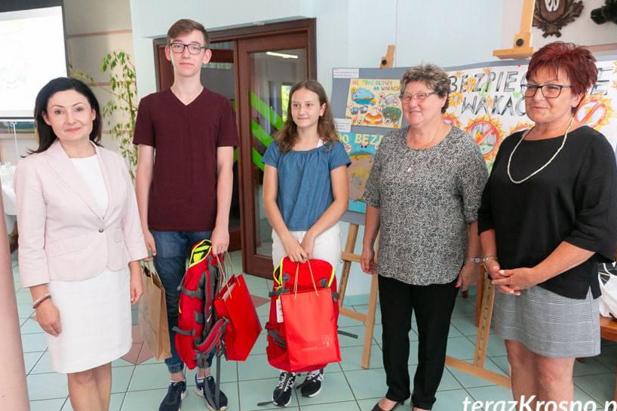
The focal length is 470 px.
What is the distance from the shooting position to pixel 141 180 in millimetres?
2098

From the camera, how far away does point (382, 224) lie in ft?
6.77

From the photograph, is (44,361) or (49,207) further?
(44,361)

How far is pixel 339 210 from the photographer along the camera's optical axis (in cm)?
219

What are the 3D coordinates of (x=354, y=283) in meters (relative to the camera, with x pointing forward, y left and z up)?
(3.62, -0.36, -0.61)

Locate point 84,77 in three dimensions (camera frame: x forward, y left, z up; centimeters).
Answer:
(520, 249, 143)

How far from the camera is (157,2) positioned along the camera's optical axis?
163 inches

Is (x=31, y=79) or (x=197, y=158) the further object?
(x=31, y=79)

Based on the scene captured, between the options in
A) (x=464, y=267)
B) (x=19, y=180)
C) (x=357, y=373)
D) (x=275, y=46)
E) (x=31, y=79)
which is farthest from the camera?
(x=31, y=79)

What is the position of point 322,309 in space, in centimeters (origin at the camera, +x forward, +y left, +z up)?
(204, -6, -46)

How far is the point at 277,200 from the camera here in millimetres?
2285

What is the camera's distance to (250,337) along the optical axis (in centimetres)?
217

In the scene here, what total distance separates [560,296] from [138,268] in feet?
5.09

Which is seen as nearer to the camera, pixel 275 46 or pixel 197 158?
pixel 197 158

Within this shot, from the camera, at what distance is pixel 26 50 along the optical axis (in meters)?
5.08

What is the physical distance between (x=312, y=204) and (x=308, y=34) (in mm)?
1853

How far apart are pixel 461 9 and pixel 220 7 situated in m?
1.87

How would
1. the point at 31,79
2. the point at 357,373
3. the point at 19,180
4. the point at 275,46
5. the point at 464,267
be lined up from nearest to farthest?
1. the point at 19,180
2. the point at 464,267
3. the point at 357,373
4. the point at 275,46
5. the point at 31,79

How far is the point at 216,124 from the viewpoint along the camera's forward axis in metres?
2.07

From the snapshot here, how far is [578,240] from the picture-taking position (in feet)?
4.86

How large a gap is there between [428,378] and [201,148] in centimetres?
144

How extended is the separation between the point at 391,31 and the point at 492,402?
2.50 metres

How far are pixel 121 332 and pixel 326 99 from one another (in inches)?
52.8
